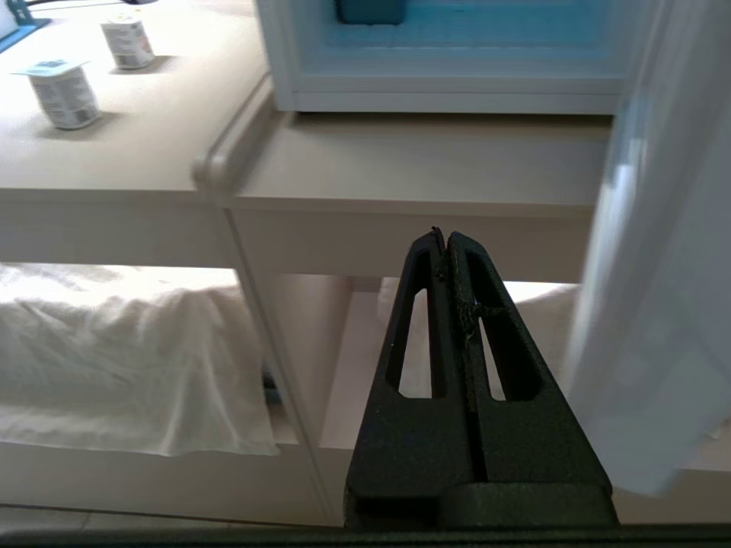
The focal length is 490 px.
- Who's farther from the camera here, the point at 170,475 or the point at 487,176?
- Looks like the point at 170,475.
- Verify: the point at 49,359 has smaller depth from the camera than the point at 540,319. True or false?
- false
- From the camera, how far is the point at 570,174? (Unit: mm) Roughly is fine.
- Depth: 427 mm.
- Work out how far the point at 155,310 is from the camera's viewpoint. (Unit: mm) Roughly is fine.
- Around 778 mm.
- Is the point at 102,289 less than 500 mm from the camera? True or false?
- false
